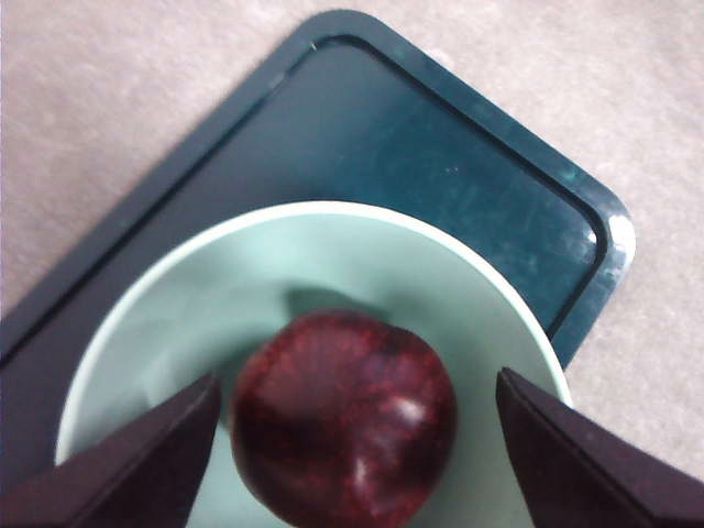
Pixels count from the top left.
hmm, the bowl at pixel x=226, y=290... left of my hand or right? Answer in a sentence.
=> Relative to my fingers, the bowl at pixel x=226, y=290 is on my left.
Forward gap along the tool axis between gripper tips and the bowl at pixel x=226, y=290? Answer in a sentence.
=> The forward offset of the bowl at pixel x=226, y=290 from the gripper's fingertips along the approach axis is 1.4 inches.
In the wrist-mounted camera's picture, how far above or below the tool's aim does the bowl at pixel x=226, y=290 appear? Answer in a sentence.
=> In tool coordinates, the vertical delta from the gripper's pointing axis to the bowl at pixel x=226, y=290 is 0.4 inches up.
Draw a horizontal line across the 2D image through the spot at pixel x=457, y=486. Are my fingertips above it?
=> Yes.
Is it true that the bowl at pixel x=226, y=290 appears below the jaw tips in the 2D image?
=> No.
